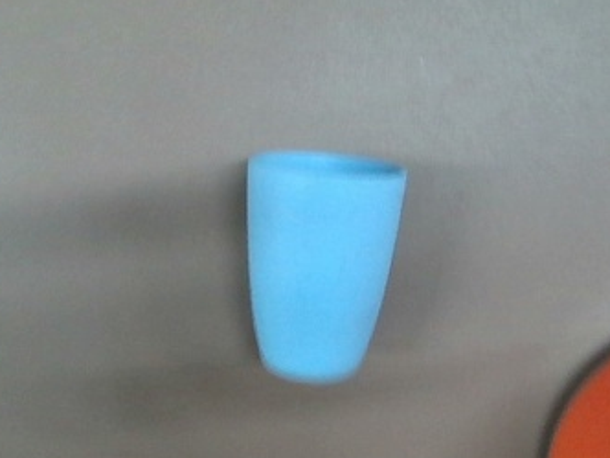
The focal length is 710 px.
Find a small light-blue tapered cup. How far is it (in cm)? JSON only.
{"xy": [322, 210], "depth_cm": 32.3}
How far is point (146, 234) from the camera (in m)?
0.395
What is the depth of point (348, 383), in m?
0.416
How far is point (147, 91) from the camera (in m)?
0.374
